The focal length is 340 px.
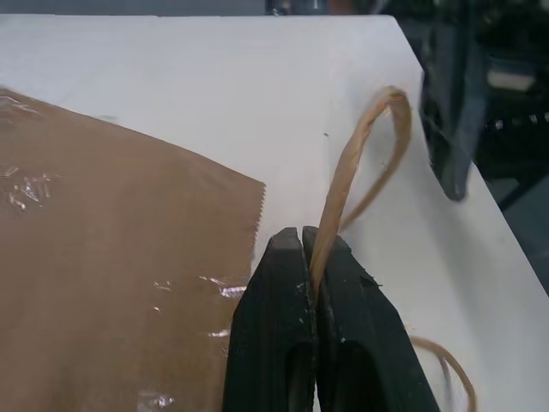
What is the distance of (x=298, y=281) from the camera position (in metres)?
0.067

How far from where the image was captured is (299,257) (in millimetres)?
73

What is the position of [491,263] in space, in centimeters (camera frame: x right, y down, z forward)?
(12.6, 3.2, 19.4)

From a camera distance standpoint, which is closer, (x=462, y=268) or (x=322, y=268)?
(x=322, y=268)

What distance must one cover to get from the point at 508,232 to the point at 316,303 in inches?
7.71

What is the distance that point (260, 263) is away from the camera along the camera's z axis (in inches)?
2.92

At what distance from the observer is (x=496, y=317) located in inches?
6.70

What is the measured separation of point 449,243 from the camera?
0.663ft

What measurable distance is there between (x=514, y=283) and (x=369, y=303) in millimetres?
168

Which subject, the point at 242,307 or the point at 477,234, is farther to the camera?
the point at 477,234

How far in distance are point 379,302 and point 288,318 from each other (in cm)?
1.8

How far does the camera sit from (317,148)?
0.263 metres

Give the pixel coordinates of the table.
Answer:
(258, 95)

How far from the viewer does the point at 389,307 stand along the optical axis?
0.210 feet

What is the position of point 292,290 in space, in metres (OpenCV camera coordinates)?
(0.004, 0.016, 0.065)

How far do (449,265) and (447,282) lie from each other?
12 millimetres

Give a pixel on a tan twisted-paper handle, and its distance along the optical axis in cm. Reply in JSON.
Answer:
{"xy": [347, 172], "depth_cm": 7.7}

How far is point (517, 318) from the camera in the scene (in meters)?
0.170

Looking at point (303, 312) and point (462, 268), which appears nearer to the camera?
point (303, 312)
